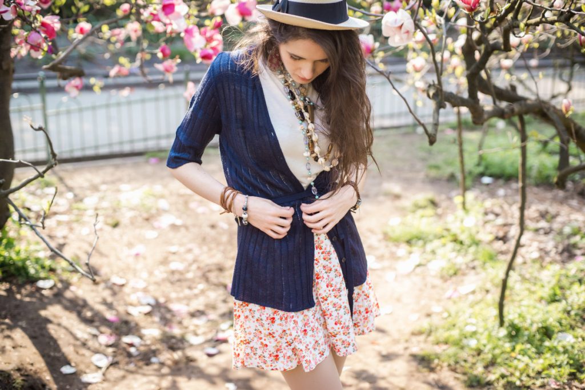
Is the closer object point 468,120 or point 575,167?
point 575,167

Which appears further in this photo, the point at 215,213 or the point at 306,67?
the point at 215,213

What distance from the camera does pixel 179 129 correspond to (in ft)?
6.22

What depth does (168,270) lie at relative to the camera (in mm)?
4184

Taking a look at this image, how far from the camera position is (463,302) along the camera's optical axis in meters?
3.63

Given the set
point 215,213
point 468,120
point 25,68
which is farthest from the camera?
point 25,68

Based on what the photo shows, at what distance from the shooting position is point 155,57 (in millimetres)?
16781

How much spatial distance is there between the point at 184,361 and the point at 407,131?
5.64 m

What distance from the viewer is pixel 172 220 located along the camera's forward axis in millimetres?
4875

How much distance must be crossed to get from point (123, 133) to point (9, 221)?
478cm

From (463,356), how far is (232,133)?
1.97 meters

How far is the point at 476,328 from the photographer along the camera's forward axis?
3242 mm

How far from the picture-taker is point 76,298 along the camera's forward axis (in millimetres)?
3562

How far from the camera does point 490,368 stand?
2.96 metres

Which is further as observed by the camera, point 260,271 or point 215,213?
point 215,213

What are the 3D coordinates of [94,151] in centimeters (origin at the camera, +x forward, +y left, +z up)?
(748, 256, 57)

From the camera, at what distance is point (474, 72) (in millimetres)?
2545

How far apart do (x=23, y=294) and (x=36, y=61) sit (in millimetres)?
12418

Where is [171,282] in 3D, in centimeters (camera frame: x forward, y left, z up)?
(405, 85, -61)

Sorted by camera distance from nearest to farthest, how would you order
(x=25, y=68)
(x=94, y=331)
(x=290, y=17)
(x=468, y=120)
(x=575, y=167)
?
(x=290, y=17) < (x=575, y=167) < (x=94, y=331) < (x=468, y=120) < (x=25, y=68)

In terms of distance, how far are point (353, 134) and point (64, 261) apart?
9.01 ft

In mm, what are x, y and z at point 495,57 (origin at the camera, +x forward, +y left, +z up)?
(4719, -1650, 1122)

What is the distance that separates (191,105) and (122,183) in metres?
4.05
